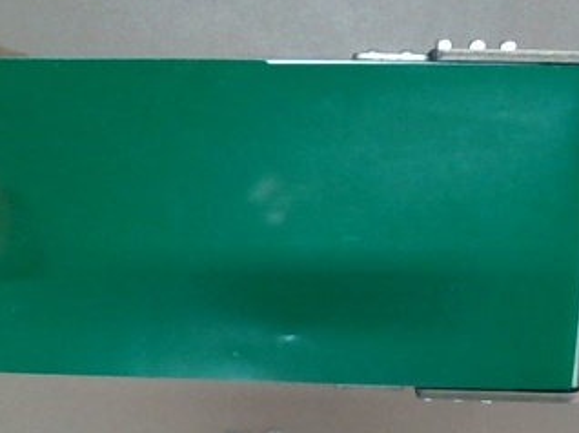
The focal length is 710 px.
I want to know how far the surface at (368, 95) is from the camera. I need it in mm. Reply in plain English. The camera is 314 mm from the surface at (368, 95).
How far back from the lens is the surface at (221, 137) (mm)? Reply in plain English. Depth: 321 mm.
Not the pixel distance, the real one: how far is the surface at (390, 71) from the surface at (221, 137) (mm)? Reply in plain English. Straight line: 80 mm.
Distance of the surface at (17, 66) from the lens (mm)? Reply in plain English. Depth: 323 mm.
Tell me the distance from the viewpoint to the surface at (381, 271). I need it in mm. Reply in plain English. Maybe 323 mm.
how far away is the surface at (119, 104) from the camera in this shot
I need it in mm. Reply in plain English. Roughly 322 mm from the viewpoint.
Depth reading at the surface at (31, 235) (mm)? Reply in plain English. Close to 332 mm.
